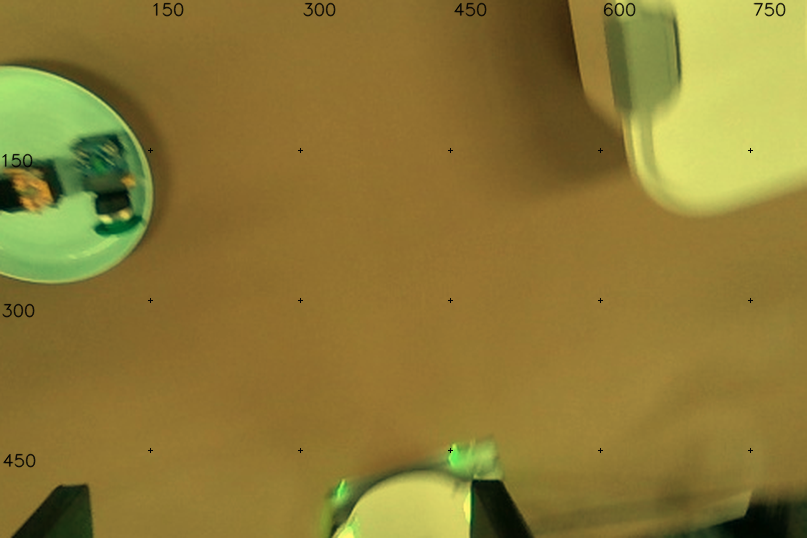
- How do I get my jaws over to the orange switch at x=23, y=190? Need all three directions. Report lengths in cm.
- Left: 22.6 centimeters, up: 8.0 centimeters, forward: 34.2 centimeters
